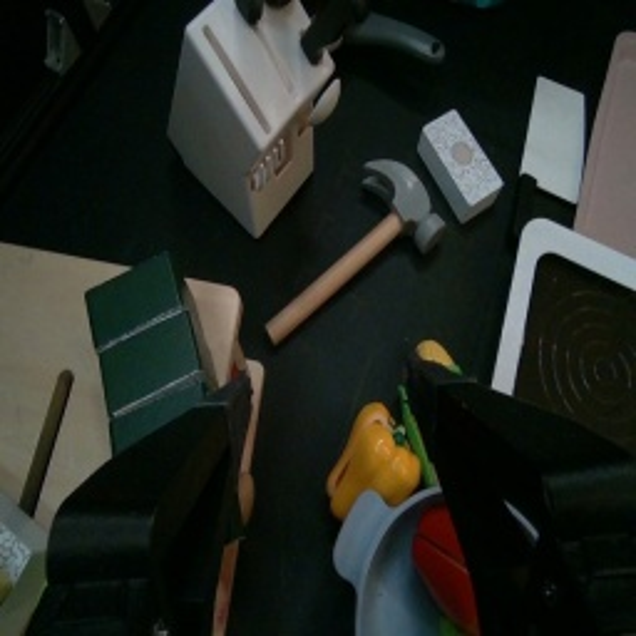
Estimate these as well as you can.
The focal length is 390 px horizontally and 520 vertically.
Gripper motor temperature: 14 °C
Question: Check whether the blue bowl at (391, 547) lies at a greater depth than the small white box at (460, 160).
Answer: no

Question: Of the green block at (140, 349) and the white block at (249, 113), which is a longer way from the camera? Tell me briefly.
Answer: Looks like the white block.

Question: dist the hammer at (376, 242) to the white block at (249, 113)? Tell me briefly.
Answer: About 5.0 inches.

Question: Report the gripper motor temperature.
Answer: 14 °C

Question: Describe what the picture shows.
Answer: A gripper is over a dark surface scattered with toy-like kitchen items and tools, including a knife block, a claw hammer, green blocks, a yellow pepper and a pale bowl.

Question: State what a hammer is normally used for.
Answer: Driving in nails

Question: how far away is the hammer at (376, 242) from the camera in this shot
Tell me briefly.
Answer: About 12.1 inches from the camera.

